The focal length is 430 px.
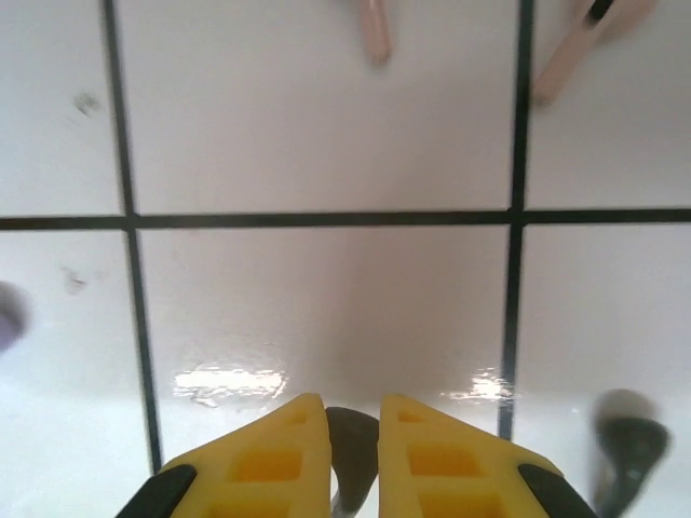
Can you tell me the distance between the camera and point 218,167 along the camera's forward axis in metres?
0.108

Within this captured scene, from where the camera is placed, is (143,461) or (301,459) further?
(143,461)

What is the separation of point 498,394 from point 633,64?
0.087 meters

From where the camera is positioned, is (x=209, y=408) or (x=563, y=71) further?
(x=209, y=408)

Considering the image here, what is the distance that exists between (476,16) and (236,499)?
0.108 meters

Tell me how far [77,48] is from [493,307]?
12.4 cm

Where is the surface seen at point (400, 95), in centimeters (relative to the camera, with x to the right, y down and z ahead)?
(1.3, -4.0, 10.2)

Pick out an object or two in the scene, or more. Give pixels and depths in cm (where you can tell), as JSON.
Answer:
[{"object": "tiled table", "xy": [324, 291], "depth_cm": 11.2}, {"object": "black earbud", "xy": [350, 448]}]

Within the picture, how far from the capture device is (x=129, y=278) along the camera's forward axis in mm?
115

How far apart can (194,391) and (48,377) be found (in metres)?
0.044

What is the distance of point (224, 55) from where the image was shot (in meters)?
0.103

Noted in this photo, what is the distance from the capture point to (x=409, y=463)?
65 millimetres

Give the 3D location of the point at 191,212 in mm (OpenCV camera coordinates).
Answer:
(-40, -13, 111)

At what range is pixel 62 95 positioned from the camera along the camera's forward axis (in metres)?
0.108

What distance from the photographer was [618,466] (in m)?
0.106

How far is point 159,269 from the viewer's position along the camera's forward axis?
0.114m

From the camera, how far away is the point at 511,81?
100 mm
